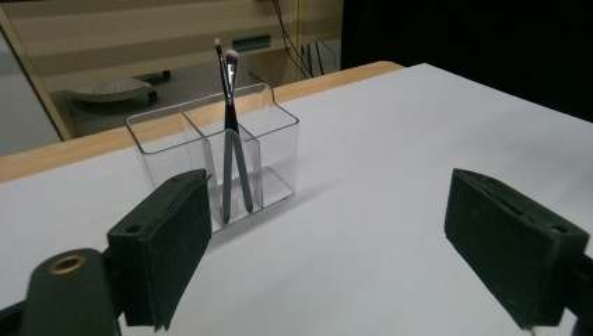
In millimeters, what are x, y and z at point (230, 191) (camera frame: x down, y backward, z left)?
(20, -256, 56)

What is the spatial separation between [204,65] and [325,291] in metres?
2.344

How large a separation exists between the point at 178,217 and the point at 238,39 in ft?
5.167

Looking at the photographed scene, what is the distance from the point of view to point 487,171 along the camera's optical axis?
0.357 metres

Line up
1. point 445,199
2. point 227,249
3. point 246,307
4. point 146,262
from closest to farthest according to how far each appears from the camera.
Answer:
point 146,262
point 246,307
point 227,249
point 445,199

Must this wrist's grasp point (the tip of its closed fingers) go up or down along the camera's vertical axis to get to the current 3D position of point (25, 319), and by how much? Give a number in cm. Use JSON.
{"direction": "down", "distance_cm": 1.6}

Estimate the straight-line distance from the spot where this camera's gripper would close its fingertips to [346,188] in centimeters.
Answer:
21.8

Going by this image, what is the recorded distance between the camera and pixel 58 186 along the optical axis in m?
0.315

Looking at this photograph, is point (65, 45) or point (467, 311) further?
point (65, 45)

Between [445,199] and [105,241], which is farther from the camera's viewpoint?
[445,199]

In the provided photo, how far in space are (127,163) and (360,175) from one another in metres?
0.267

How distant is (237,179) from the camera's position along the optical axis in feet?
0.834

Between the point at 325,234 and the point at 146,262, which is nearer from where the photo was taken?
the point at 146,262

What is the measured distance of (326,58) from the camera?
2.038 m

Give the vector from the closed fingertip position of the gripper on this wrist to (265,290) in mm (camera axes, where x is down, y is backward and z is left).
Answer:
(86, -118, 34)

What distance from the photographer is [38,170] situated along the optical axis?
36.5cm

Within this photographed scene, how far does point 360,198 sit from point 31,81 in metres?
1.339

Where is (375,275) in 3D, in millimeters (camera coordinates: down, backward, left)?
(86, -245, -63)

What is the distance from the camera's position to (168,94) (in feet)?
6.234

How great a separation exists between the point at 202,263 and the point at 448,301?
0.194m

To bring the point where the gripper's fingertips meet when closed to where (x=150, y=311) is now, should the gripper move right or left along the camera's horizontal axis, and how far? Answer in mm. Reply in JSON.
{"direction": "left", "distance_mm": 42}

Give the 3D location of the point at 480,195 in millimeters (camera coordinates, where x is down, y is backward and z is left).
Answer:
(7, -81, -49)

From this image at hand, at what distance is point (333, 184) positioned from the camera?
331 mm

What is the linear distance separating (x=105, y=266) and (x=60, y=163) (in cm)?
40.7

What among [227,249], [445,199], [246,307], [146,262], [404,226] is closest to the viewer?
[146,262]

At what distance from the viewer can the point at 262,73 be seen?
207.5 centimetres

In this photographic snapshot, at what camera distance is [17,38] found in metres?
1.021
